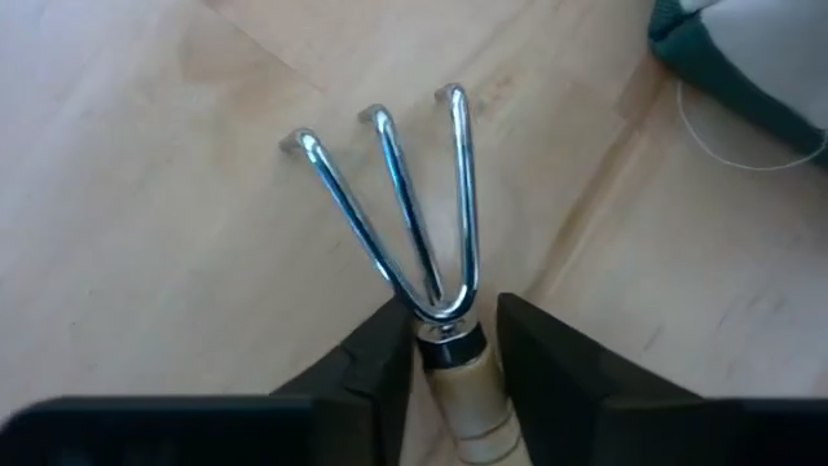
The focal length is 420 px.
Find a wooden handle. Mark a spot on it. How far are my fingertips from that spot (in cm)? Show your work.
Where the fingertips would meet: at (456, 309), depth ~ 11.0 cm
Wooden handle: at (467, 386), depth ~ 9.0 cm
Forward = object depth - fingertip depth = 9.0 - 11.0 = -2.0 cm
Right of the fingertips ~ 0.1 cm
Down from the fingertips ~ 1.3 cm
Straight-line distance = sqrt(forward**2 + right**2 + down**2) = sqrt((-2.0)**2 + 0.1**2 + 1.3**2) = 2.4 cm
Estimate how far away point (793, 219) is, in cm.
12.5
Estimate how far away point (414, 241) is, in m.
0.10
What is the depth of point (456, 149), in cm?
10.1
